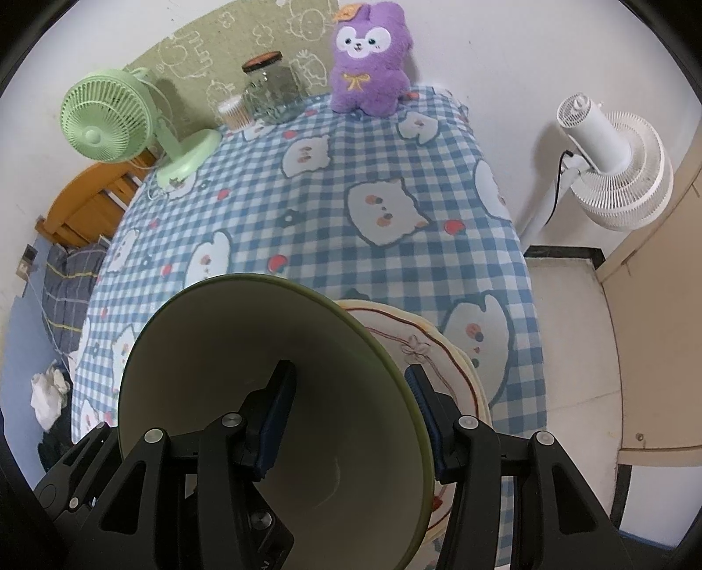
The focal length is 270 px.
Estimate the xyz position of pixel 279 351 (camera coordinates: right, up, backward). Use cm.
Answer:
(-3.0, -2.2, -11.2)

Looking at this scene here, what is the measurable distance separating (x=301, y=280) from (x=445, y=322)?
146 mm

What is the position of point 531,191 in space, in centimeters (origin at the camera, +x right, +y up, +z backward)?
(54.3, 32.8, -62.4)

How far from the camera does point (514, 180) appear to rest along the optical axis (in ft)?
1.972

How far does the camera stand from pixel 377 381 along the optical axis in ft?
0.264

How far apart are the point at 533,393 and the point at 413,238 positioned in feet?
0.627

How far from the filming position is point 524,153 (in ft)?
1.666

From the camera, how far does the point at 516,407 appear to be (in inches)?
7.32

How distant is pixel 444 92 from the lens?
378 millimetres

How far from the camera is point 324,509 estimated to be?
104mm

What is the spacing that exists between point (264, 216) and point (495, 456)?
33.5cm

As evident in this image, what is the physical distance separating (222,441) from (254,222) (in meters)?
0.301

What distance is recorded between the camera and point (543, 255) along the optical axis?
938 millimetres

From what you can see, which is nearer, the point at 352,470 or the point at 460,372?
the point at 352,470

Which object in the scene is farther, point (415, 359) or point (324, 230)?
point (324, 230)

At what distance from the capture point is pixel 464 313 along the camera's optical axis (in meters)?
0.227

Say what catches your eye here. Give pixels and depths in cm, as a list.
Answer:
- green-rimmed cream bowl [228, 347]: 11.2 cm

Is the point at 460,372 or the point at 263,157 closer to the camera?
the point at 460,372
